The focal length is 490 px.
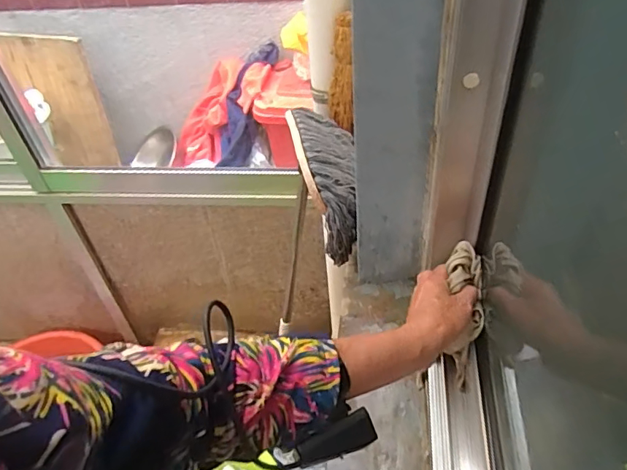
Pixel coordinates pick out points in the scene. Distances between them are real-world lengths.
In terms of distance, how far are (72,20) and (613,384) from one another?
2187 millimetres

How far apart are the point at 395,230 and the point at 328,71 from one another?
31.9cm

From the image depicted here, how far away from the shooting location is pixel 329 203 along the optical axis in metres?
0.70

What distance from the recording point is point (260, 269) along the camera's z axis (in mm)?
1408

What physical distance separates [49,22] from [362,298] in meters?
1.94

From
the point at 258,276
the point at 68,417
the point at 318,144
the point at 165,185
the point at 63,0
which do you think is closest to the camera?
the point at 68,417

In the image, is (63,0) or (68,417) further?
(63,0)

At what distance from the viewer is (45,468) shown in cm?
22.0

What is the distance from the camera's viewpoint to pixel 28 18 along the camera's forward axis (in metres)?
2.06

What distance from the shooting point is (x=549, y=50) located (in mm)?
510

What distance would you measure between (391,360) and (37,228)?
1288 millimetres

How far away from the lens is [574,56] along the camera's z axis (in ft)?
1.71

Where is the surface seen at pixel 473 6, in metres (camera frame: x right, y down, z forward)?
(0.145, -0.206, 0.447)

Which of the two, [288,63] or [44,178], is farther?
[288,63]

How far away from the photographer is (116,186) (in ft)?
4.01

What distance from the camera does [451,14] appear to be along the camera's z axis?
0.46 meters

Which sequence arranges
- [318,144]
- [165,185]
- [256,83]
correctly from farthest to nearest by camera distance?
[256,83] > [165,185] > [318,144]

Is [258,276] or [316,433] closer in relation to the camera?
[316,433]

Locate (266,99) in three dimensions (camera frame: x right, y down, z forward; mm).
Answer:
(-159, -462, 1708)

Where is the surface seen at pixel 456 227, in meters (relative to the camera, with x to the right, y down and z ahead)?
(0.186, -0.009, 0.635)

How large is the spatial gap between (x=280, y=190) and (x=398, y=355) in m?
0.77

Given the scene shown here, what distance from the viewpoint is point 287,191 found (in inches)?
45.92

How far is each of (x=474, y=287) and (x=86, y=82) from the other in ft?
6.33
